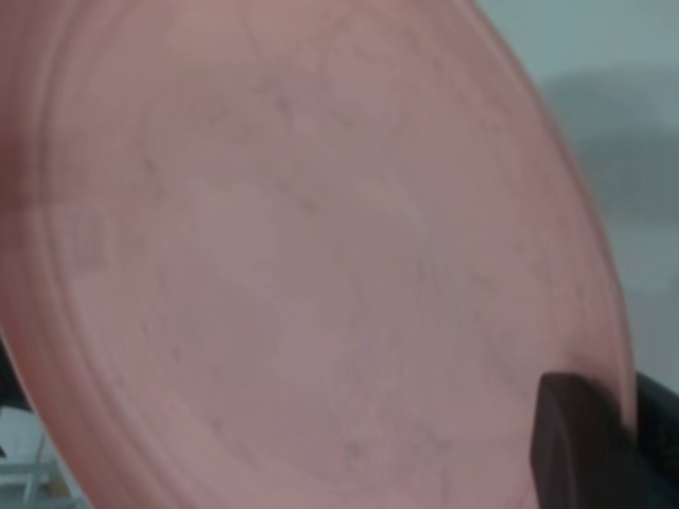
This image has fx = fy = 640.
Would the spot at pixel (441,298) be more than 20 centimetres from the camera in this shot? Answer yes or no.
no
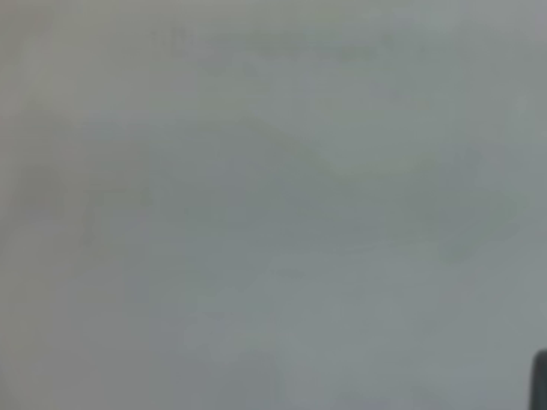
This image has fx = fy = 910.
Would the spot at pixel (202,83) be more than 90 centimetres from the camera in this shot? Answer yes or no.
no
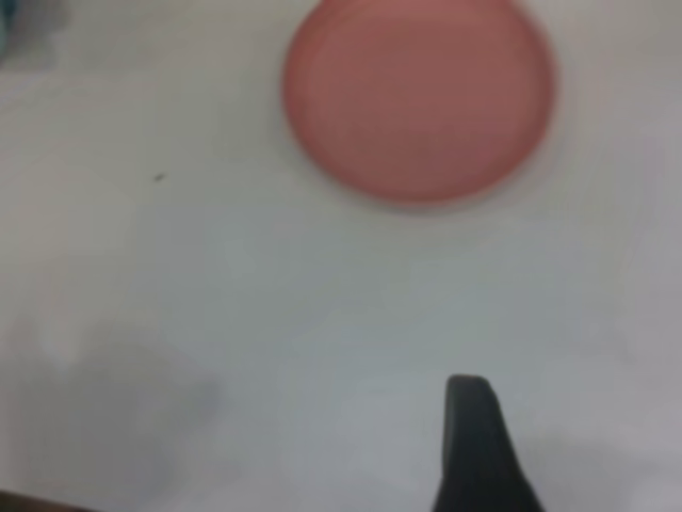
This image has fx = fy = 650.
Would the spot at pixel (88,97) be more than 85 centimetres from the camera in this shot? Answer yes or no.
no
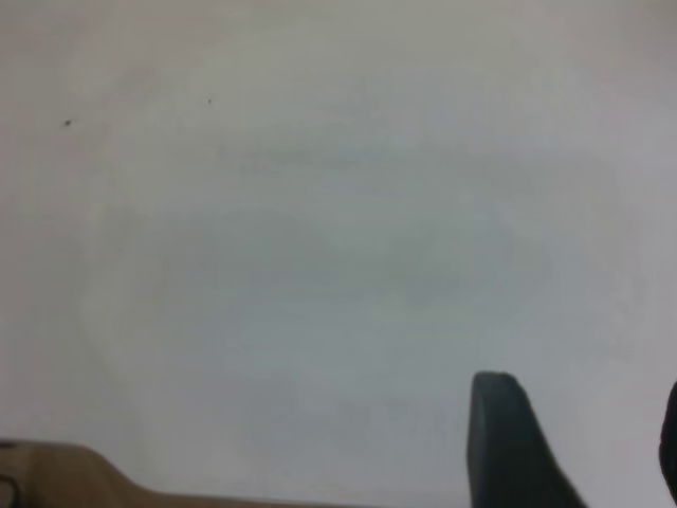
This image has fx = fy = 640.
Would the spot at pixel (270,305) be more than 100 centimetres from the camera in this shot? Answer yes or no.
no
